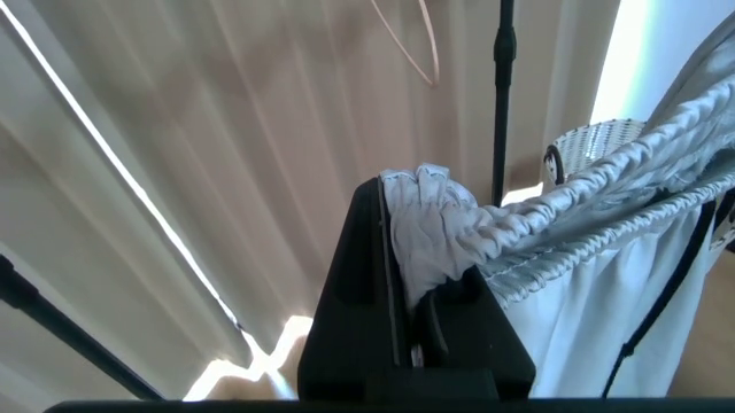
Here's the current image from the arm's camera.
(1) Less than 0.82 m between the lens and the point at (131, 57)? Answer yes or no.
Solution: Yes
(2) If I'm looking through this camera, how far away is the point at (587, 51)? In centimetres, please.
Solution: It's about 111.6 cm away.
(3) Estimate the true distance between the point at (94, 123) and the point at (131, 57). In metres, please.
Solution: It's about 0.122 m.
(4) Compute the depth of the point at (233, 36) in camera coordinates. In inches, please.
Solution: Estimated at 26.0 in.
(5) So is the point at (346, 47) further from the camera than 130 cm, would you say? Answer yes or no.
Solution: No
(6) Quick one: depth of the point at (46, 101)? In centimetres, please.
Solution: It's about 56.5 cm away.
